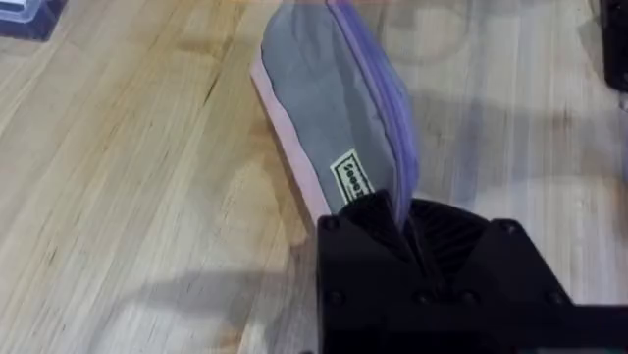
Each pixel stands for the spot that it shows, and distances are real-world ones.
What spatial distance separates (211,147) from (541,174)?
300mm

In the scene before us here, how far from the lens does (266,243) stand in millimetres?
277

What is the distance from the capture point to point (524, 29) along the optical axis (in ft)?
1.30

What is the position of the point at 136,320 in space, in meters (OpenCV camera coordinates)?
(-0.121, 0.096, 0.247)

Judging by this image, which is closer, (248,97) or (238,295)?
(238,295)

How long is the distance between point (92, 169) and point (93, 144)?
0.02m

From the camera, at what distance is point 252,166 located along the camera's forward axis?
0.30m

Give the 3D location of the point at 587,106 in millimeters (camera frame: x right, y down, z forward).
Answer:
(285, -77, 368)

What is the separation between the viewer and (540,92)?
1.203 feet

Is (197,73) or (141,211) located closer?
(141,211)

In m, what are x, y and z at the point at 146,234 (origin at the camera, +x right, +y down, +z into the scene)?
(-0.123, 0.040, 0.268)

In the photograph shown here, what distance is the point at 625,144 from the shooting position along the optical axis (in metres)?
0.36

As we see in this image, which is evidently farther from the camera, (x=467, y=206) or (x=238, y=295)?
(x=467, y=206)

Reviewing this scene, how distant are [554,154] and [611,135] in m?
0.07

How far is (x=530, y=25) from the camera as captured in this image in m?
0.40

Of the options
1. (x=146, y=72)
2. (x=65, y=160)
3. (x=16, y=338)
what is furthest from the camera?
(x=146, y=72)

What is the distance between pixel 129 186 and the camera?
280mm

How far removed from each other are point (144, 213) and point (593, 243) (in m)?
0.38

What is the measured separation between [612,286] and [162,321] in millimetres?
361

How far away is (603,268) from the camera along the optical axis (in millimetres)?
306

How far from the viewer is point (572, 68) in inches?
15.16

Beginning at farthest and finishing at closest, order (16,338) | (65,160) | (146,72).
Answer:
(146,72) > (65,160) > (16,338)

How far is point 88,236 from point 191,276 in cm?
8.2
